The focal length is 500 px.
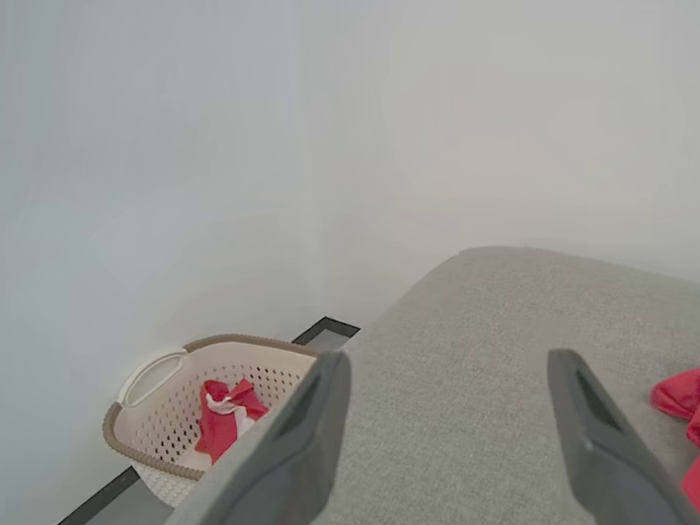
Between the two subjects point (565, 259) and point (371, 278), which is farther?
point (371, 278)

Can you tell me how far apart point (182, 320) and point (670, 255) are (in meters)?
0.688

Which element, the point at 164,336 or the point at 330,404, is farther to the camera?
the point at 164,336

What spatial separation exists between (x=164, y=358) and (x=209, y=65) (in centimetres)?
40.6

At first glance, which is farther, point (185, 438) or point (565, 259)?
point (185, 438)

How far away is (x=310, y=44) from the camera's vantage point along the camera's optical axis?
0.777m

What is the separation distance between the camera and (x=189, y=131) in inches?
28.02

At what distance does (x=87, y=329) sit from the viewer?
2.201 ft

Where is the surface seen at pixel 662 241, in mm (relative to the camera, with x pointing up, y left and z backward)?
(29, -401, -580)

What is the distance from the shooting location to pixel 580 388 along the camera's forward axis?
0.084 metres

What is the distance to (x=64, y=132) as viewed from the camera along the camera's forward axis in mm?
597

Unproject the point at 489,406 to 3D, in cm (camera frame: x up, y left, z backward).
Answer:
(-10.2, -9.7, -33.6)

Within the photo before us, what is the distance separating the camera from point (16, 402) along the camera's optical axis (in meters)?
0.623

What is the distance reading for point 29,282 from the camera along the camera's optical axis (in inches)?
23.89

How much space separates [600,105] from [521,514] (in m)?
0.494

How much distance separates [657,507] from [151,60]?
70.4 centimetres

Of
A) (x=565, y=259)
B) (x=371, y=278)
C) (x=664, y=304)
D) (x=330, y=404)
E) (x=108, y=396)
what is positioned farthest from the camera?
(x=371, y=278)

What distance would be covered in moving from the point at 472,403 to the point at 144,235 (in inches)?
20.23

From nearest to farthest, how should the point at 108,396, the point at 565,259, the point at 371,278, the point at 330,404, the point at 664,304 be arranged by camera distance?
the point at 330,404 < the point at 664,304 < the point at 565,259 < the point at 108,396 < the point at 371,278

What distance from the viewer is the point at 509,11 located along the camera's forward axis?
58.4 centimetres

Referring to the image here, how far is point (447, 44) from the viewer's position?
64.8 centimetres

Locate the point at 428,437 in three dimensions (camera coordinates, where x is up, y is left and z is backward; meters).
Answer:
(-0.117, -0.051, -0.325)

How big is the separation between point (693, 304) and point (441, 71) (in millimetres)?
442
